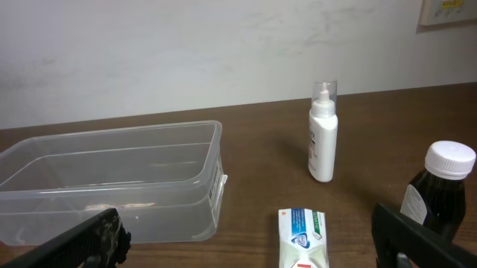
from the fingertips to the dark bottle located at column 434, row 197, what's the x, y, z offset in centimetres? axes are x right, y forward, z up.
[17.4, 11.5, -2.2]
